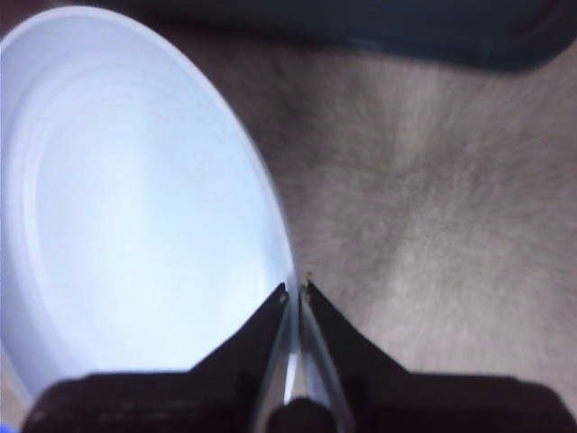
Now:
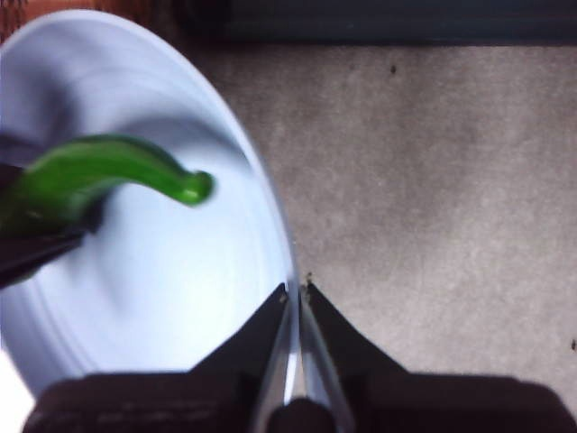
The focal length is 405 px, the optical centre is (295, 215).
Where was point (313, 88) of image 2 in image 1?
hidden
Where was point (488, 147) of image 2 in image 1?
[373, 175]
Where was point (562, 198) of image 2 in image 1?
[443, 240]
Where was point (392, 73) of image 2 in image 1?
[278, 76]
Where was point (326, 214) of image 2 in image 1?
hidden
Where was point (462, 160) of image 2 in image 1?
[346, 186]
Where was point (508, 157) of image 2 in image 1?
[392, 189]
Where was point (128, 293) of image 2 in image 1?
out of view
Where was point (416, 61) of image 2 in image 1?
[306, 67]
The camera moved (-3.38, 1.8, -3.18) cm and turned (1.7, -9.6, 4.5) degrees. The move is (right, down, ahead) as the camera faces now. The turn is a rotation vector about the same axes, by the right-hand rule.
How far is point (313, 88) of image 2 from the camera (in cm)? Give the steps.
Match in image 1: hidden, so can't triangulate
Estimated depth ≈ 24.5 cm
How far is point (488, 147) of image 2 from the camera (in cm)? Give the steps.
Match in image 1: (373, 175)
Lens distortion: small
Corrected for the turn = (373, 175) rotated by (-1.7, 9.6, -4.5) degrees = (443, 177)
Disparity in x = 443 - 488 = -45 px
Pixels from centre = 443 - 295 = 148 px
Depth = (focal length · move right - pixels from centre · move ahead) / disparity = (405 · (-3.38) - 148 · (-3.18)) / (-45) = (-1368.9 - (-470.64)) / (-45) = -898.26 / (-45) = 20.0 cm
